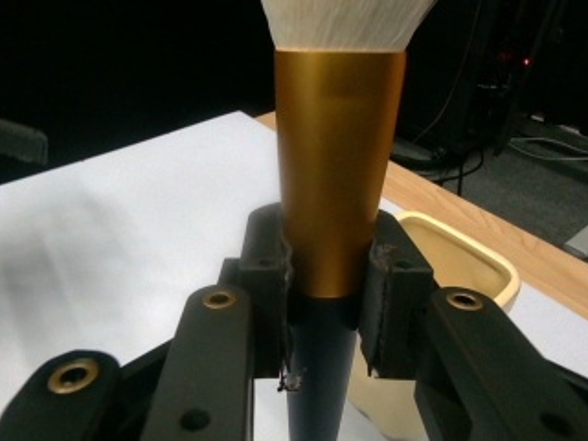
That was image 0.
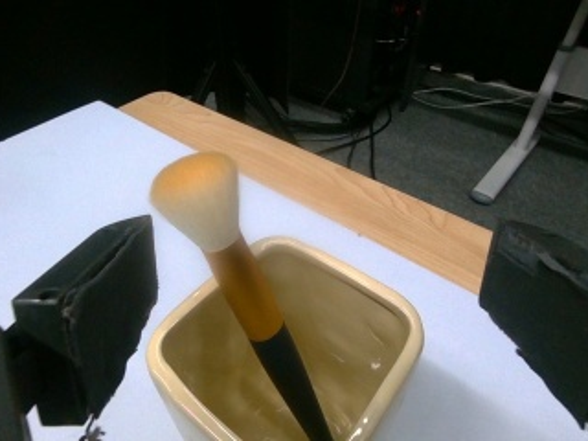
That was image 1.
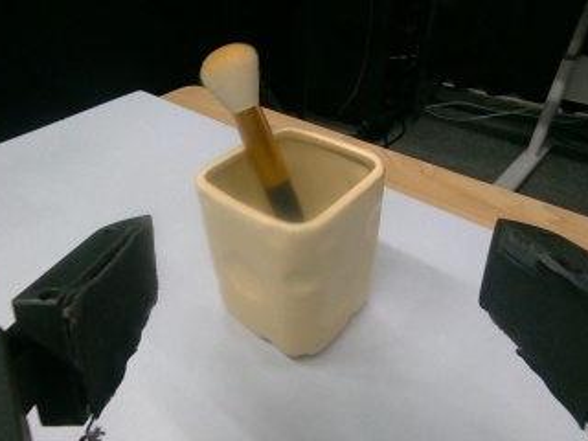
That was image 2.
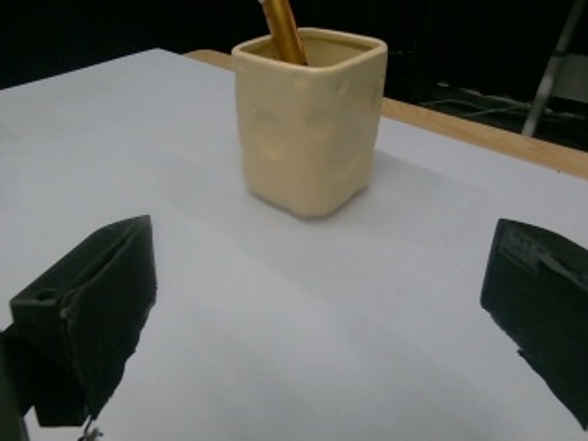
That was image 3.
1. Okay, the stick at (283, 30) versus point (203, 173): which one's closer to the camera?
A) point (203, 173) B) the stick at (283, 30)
B)
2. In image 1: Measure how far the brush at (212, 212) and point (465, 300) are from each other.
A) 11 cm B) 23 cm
B)
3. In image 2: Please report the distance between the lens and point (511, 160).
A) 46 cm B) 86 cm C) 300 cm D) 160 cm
D)
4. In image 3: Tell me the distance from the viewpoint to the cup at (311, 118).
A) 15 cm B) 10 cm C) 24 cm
C)
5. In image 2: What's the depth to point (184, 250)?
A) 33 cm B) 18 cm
A)
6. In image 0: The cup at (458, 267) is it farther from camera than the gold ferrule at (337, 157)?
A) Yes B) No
A)
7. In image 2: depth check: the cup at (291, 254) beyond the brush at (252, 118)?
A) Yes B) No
B)
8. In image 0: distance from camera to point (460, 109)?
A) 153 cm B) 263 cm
A)
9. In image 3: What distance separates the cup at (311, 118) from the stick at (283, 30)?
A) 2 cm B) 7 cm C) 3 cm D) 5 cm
B)
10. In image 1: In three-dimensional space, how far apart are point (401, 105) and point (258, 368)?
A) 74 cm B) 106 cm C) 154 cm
C)
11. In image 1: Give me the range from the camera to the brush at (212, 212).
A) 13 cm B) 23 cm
A)
